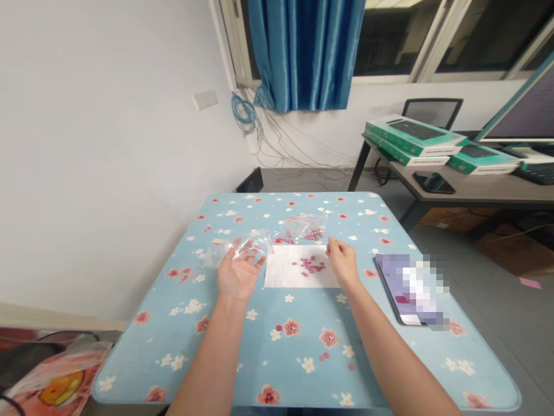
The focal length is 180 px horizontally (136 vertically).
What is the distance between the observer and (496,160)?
0.590 meters

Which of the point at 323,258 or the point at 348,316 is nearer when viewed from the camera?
the point at 348,316

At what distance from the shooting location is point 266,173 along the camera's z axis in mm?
2116

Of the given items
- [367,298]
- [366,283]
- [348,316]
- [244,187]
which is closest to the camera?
[367,298]

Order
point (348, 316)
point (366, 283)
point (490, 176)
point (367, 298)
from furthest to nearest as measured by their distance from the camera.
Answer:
point (490, 176) > point (366, 283) > point (348, 316) > point (367, 298)

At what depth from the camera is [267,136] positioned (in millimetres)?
1947

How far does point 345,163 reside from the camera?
2198 mm

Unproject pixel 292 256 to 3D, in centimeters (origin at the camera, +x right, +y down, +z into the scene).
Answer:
(3.6, 15.1, 43.3)

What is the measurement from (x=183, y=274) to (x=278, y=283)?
8.41 inches

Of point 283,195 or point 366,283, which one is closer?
point 366,283

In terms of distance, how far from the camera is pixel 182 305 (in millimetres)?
361

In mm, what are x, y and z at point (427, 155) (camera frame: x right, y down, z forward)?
(547, -254, 647)

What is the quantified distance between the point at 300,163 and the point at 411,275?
6.622 ft

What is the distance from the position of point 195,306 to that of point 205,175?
0.982m

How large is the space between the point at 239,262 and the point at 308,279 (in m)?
0.153

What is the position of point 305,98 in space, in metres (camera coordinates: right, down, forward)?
(0.245, -1.234, 1.562)

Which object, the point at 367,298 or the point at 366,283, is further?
the point at 366,283

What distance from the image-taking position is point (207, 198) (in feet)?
2.187

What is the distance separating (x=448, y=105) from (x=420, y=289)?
2116 mm

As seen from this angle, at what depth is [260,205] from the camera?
0.613 m

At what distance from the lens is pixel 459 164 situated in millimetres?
632

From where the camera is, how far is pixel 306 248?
45.0cm

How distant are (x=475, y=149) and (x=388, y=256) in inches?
27.67
